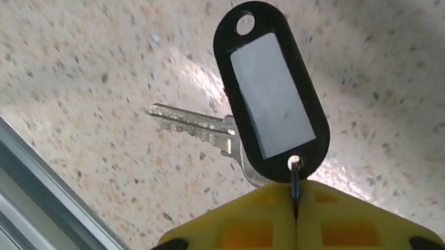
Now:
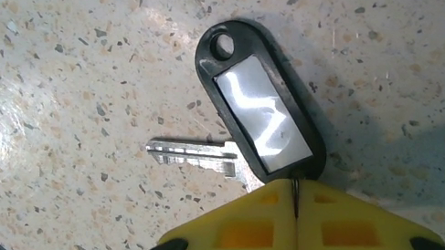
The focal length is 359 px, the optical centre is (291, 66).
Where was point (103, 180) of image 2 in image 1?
[201, 158]
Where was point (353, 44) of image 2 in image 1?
[406, 69]
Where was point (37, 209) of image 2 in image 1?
[136, 181]
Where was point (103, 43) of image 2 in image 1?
hidden
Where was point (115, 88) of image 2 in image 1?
hidden
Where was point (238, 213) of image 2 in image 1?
on the gripper
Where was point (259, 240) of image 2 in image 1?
on the gripper
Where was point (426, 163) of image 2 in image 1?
out of view
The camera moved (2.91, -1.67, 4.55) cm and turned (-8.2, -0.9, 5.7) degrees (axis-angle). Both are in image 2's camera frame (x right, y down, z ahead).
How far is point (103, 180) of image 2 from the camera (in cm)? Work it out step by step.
In image 1: (201, 158)
Lens distortion: small
Without the rotation = (201, 158) rotated by (8.2, 0.9, -5.7) degrees = (216, 113)
Disparity in x = 216 - 103 = 113 px
Pixels from centre = 216 - 291 = -75 px
Depth = (focal length * move right - pixels from centre * move ahead) / disparity = (359 * 2.91 - (-75) * 4.55) / 113 = (1044.69 - (-341.25)) / 113 = 1385.94 / 113 = 12.3 cm
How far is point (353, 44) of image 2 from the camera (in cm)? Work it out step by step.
In image 1: (406, 69)
Lens distortion: small
Without the rotation = (406, 69) rotated by (8.2, 0.9, -5.7) degrees = (411, 5)
Disparity in x = 411 - 353 = 58 px
Pixels from centre = 411 - 291 = 120 px
Depth = (focal length * move right - pixels from centre * move ahead) / disparity = (359 * 2.91 - 120 * 4.55) / 58 = (1044.69 - 546) / 58 = 498.69 / 58 = 8.6 cm
